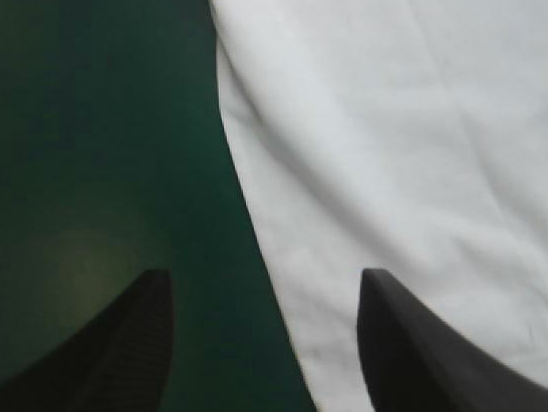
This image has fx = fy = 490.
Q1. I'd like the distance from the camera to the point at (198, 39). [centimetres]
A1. About 23.2 cm from the camera.

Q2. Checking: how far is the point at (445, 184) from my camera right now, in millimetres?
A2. The point at (445, 184) sits about 233 mm away.

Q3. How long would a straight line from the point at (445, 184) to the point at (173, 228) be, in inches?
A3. approx 5.2 in

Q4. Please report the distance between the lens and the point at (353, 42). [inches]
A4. It's roughly 9.0 in from the lens.

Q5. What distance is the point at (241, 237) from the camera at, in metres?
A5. It's 0.243 m away.

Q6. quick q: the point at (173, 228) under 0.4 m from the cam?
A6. yep

